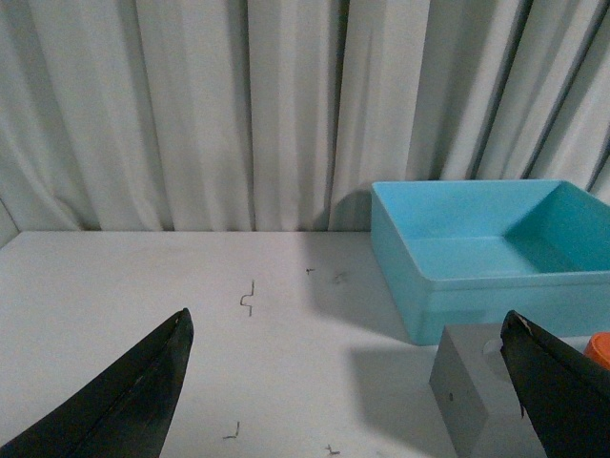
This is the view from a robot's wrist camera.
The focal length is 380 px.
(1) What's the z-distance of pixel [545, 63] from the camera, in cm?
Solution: 49.2 cm
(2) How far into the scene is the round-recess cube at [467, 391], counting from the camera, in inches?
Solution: 11.9 in
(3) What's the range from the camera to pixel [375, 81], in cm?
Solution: 48.9 cm
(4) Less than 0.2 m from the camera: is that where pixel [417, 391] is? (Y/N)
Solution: N
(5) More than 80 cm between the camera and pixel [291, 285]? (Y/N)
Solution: N
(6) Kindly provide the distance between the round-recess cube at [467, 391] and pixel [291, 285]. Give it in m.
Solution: 0.269 m
